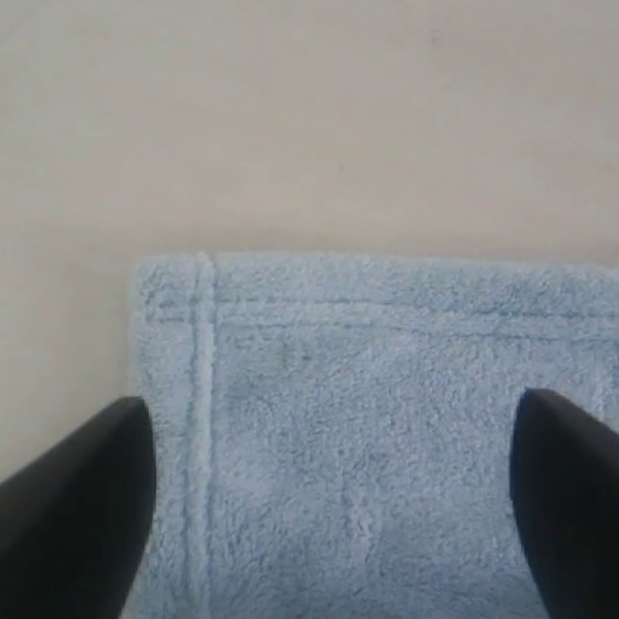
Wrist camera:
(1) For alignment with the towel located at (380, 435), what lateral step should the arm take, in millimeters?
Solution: Around 11 millimeters to the right.
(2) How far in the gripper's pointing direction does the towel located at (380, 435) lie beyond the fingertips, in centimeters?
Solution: 7.1 centimeters from the fingertips.
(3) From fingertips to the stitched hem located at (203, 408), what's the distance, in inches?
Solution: The fingertips are 3.4 inches from the stitched hem located at (203, 408).
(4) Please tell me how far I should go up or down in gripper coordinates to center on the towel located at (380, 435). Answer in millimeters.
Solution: The TCP, moving up or down in gripper coordinates to center on the towel located at (380, 435), needs to go 37 millimeters down.
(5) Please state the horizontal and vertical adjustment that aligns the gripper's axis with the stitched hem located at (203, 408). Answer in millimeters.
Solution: To line the gripper up with the stitched hem located at (203, 408) in its own frame, it should move 39 millimeters to the left and 28 millimeters down.
